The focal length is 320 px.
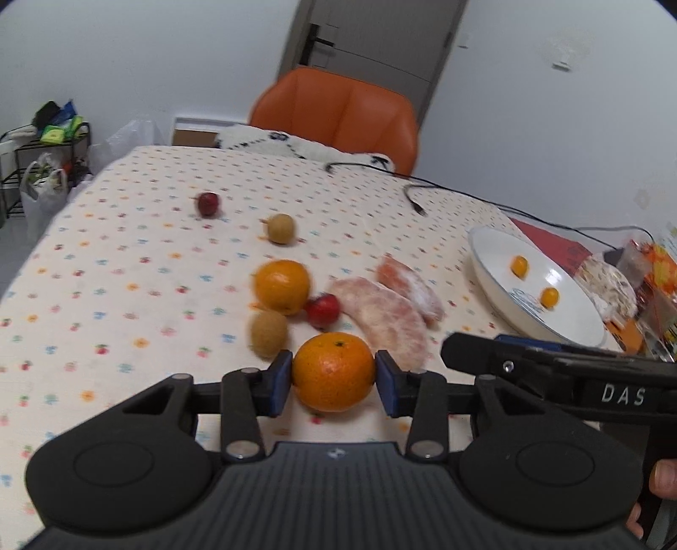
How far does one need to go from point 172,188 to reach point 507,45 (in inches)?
60.74

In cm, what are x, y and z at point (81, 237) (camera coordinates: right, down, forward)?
(-21.7, -3.9, 20.2)

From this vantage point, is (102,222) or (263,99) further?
(263,99)

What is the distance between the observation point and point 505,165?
110.4 cm

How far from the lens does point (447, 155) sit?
1.447 meters

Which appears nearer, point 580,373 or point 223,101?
point 580,373

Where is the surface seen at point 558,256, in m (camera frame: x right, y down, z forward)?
(0.468, -0.056, 0.544)

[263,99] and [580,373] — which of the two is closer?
[580,373]

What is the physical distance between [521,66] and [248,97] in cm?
131.1

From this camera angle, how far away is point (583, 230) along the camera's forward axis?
0.779 m

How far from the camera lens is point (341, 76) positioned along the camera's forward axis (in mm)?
804

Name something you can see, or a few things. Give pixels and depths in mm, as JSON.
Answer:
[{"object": "yellow-green round fruit", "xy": [282, 229], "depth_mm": 262}, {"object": "dark red small fruit", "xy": [207, 203], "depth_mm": 266}, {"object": "counter", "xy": [127, 271], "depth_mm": 193}, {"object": "small brown-green round fruit", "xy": [270, 332], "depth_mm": 171}, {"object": "round orange citrus fruit", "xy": [333, 370], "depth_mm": 136}, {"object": "orange chair", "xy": [339, 114], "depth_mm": 815}]

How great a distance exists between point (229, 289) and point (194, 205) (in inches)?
5.05

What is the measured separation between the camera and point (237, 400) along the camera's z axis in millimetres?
84

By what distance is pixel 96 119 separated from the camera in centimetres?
113.3

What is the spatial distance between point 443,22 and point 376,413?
6.422ft

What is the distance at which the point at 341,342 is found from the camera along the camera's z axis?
0.149 metres

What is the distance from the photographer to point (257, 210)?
31.1cm
